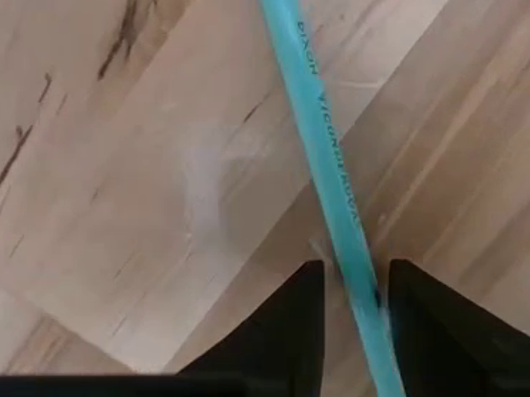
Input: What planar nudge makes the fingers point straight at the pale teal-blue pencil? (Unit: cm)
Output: 1.7cm to the left, 5.5cm up
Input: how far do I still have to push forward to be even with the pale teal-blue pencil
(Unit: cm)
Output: 1.0cm
